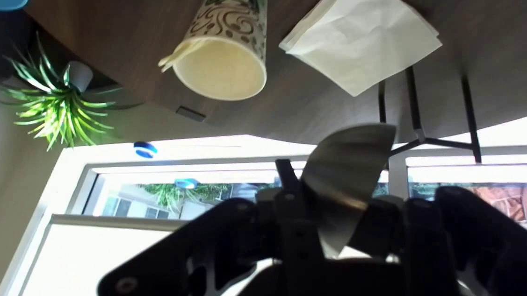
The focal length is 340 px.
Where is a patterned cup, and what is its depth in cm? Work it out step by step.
Pixel: (230, 21)
Edges: (196, 13), (265, 58)
Apparent span = √((265 − 196)² + (58 − 13)²) = 82 px
Physical span ≈ 7.5 cm
Distance from the camera = focal length × physical span / apparent span = 340 × 7.5 / 82 = 31.1 cm
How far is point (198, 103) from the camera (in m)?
0.583
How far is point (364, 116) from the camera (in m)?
0.528
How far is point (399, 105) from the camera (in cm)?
48.6
